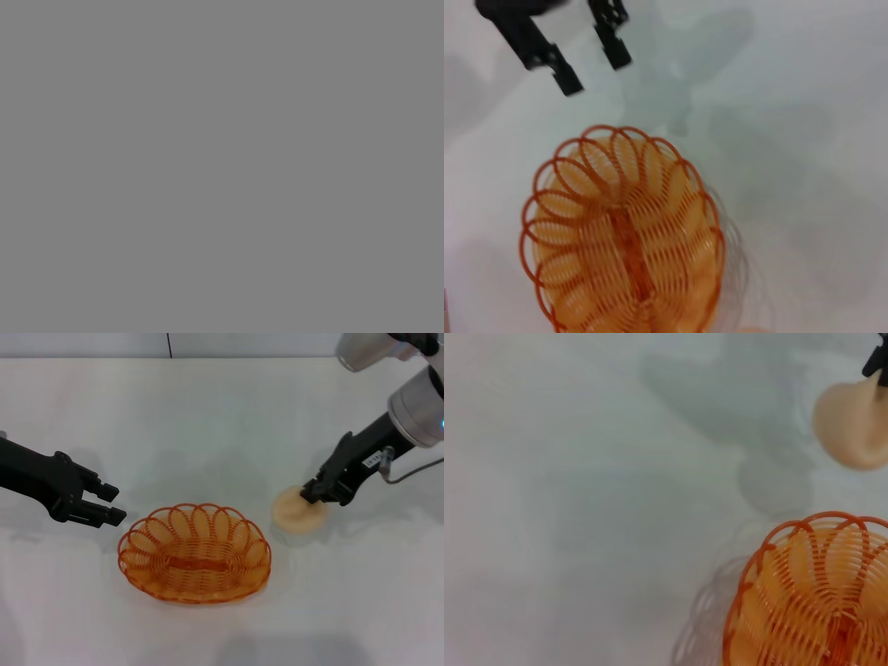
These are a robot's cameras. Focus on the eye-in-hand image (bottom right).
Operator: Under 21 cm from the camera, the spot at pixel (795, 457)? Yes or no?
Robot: no
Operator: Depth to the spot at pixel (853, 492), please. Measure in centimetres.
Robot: 41.0 cm
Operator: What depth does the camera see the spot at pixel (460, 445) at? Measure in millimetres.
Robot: 352 mm
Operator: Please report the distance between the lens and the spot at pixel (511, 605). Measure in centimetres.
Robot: 29.7 cm
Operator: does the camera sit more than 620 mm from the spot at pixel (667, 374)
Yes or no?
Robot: no
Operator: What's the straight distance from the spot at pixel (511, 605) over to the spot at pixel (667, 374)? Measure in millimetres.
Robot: 228 mm
